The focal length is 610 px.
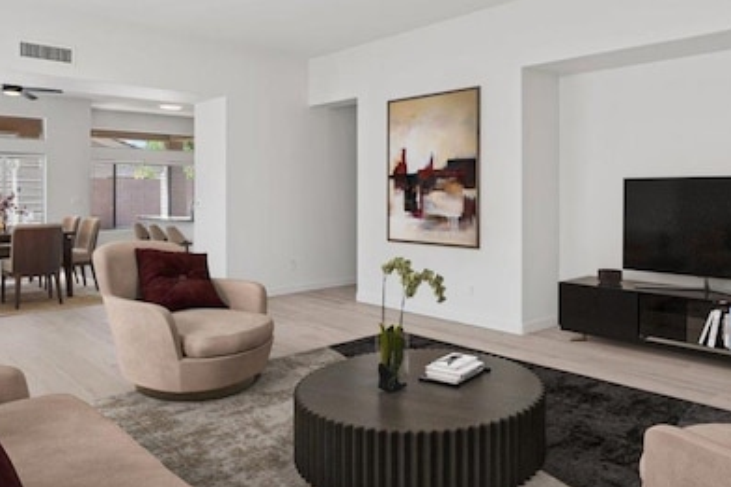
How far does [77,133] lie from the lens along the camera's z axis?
1039 centimetres

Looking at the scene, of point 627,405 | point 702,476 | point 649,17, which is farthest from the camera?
point 649,17

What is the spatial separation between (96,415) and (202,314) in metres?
1.78

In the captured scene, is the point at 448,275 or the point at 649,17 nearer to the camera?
the point at 649,17

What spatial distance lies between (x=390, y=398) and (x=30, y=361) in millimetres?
3315

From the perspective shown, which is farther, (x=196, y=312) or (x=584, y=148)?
(x=584, y=148)

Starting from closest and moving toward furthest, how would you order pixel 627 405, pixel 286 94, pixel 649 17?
pixel 627 405
pixel 649 17
pixel 286 94

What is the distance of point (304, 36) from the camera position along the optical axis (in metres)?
6.54

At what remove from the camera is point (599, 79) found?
17.6ft

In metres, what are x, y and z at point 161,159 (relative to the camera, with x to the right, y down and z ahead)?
(-3.96, -1.66, 11.92)

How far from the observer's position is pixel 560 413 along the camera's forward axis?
3.53 m

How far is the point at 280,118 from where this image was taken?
742 centimetres

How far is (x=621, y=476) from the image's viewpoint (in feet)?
9.10

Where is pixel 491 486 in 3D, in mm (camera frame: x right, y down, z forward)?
(512, 969, 2548)

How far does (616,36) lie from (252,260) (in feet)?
15.1

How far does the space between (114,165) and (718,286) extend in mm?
10249

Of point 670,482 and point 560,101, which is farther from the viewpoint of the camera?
point 560,101

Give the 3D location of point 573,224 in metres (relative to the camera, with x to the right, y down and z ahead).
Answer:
(1.96, -0.19, 5.70)

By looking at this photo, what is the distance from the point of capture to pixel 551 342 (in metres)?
5.16

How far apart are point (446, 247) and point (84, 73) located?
391 centimetres

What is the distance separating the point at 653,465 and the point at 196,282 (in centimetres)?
318

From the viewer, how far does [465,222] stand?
5.83 meters

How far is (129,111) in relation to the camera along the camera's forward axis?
1128cm
